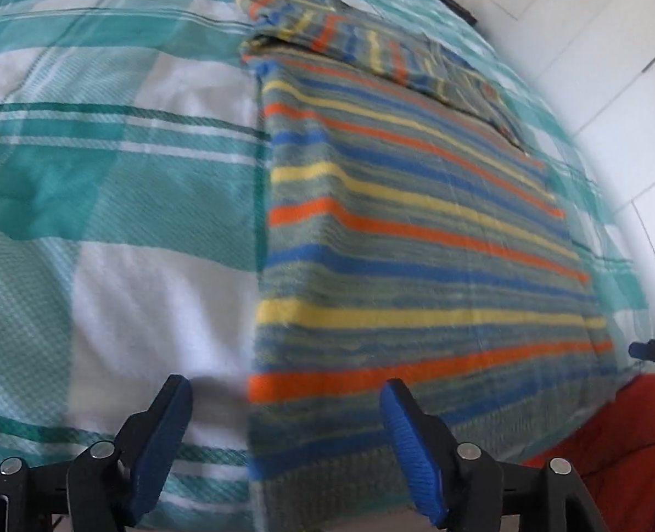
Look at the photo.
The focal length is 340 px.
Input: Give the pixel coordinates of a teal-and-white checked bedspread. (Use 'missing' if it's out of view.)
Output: (43, 195)
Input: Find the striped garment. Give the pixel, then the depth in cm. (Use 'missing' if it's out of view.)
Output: (400, 261), 17.7 centimeters
